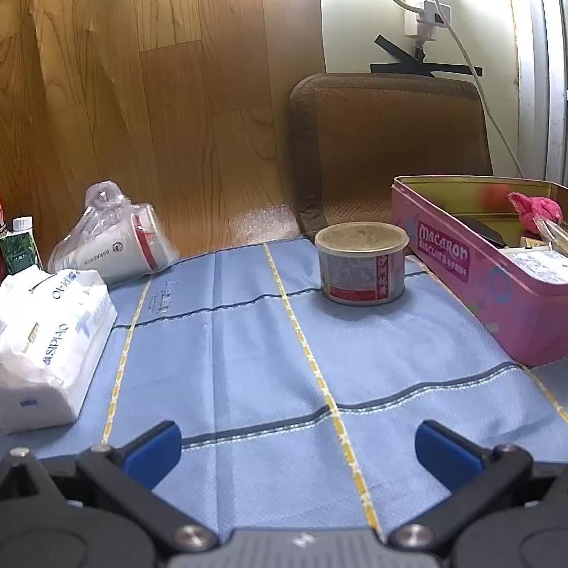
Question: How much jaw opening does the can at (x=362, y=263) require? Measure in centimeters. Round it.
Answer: 8 centimeters

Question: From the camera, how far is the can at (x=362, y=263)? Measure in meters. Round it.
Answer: 0.30 meters

